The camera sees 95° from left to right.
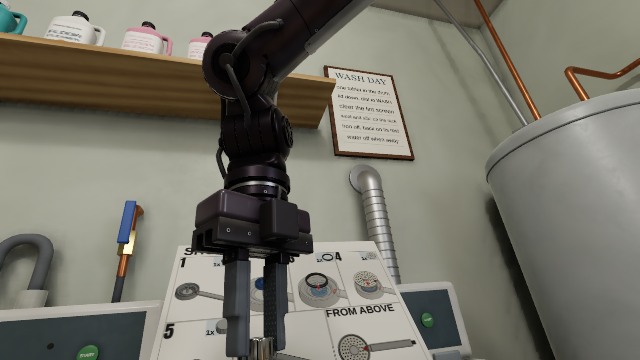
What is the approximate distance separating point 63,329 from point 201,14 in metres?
1.194

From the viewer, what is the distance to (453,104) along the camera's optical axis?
1392 mm

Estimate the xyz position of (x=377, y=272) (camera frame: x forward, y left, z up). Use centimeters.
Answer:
(60.7, -11.9, -19.2)

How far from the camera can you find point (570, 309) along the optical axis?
0.705 metres

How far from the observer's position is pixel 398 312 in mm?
534

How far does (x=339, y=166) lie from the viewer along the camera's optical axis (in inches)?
41.69

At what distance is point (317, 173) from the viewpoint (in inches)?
40.21

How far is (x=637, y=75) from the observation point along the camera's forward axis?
106.2cm

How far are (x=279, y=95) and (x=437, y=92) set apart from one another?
33.51 inches

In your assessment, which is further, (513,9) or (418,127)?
(513,9)

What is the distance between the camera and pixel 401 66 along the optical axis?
1420 millimetres

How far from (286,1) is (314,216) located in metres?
0.724

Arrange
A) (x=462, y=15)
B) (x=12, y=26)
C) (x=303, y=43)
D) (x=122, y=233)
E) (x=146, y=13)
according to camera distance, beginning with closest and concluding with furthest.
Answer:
1. (x=303, y=43)
2. (x=122, y=233)
3. (x=12, y=26)
4. (x=146, y=13)
5. (x=462, y=15)

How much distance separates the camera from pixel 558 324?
0.742 metres

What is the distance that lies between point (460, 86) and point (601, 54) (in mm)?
518

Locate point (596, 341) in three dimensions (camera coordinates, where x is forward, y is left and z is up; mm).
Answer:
(651, -616, -360)

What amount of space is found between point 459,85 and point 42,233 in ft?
5.566

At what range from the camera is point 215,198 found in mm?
253

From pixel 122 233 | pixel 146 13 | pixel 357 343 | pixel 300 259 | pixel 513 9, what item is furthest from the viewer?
pixel 513 9

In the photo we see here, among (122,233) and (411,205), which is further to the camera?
(411,205)

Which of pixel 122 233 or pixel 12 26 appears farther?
pixel 12 26

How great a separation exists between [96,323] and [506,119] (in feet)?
5.606

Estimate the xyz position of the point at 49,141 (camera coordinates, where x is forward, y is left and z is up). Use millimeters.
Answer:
(837, 775, 110)
